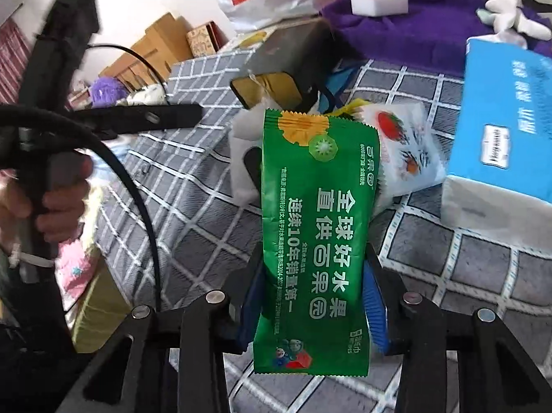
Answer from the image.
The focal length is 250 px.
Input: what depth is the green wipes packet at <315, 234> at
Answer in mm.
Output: 100 mm
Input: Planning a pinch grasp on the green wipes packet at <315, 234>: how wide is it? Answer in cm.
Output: 4.3 cm
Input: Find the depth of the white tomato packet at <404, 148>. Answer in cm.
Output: 15.4 cm
